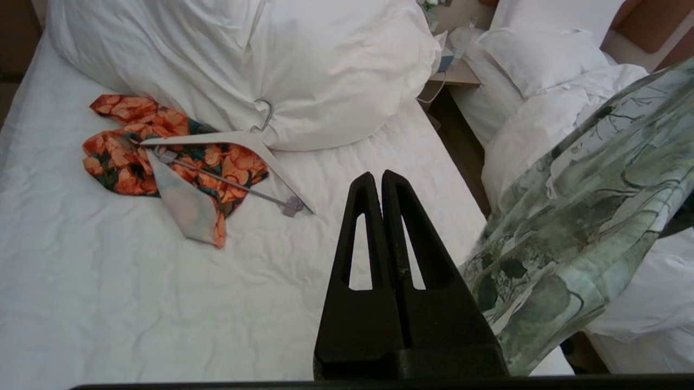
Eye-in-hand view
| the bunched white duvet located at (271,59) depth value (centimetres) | 84.9 |
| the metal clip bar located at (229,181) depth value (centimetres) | 85.9 |
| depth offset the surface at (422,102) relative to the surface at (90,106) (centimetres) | 82.2 |
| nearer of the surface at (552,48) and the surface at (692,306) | surface at (692,306) |
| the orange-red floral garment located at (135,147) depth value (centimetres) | 81.6 |
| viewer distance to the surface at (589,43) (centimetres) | 170.8 |
